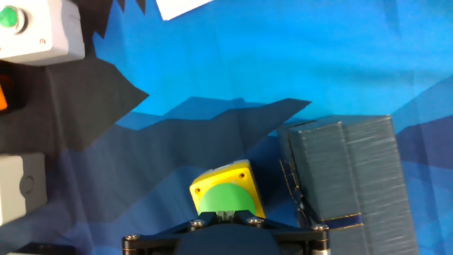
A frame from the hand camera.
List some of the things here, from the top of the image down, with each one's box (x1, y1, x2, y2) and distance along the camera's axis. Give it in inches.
1. white plastic box: [0, 0, 85, 66], 13.9 in
2. white plastic box: [0, 153, 47, 226], 15.7 in

